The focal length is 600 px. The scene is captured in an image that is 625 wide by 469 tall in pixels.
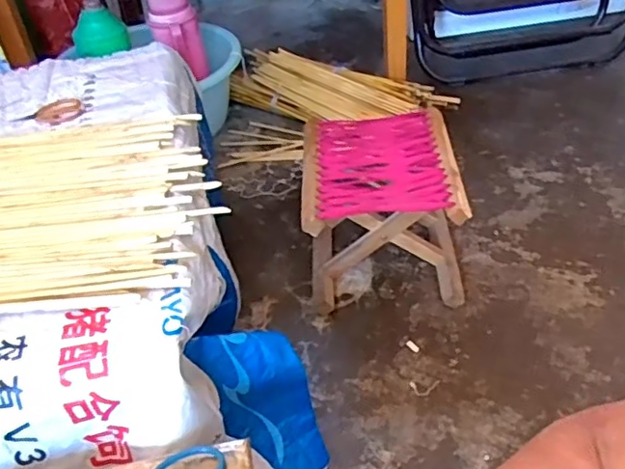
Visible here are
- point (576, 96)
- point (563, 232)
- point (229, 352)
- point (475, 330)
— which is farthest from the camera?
point (576, 96)

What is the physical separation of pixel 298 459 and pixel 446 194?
1.487 feet

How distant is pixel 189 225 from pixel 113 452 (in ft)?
0.96

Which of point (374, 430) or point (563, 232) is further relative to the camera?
point (563, 232)

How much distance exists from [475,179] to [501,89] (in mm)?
439

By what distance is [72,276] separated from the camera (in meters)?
0.73

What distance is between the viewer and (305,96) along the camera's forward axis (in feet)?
4.98

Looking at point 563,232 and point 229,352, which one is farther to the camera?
point 563,232

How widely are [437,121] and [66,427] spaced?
0.78 m

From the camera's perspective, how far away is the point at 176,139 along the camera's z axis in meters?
0.97

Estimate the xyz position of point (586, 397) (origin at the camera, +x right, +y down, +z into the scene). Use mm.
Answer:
(409, 242, 899)

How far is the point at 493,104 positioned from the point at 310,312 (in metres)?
0.81

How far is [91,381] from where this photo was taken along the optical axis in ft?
2.10

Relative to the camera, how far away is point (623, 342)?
3.179ft

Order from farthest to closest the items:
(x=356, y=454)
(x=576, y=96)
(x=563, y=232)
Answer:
1. (x=576, y=96)
2. (x=563, y=232)
3. (x=356, y=454)

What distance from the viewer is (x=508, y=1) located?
62.90 inches

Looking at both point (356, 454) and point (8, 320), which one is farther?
point (356, 454)

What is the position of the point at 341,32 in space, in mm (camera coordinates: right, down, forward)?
(97, -667, 1991)

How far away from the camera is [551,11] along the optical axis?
1757 millimetres

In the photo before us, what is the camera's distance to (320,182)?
3.286ft

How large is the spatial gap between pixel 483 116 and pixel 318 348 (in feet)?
2.61

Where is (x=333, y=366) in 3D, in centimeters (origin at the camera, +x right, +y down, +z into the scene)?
(3.4, 21.5, 98.5)

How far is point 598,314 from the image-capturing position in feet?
3.32
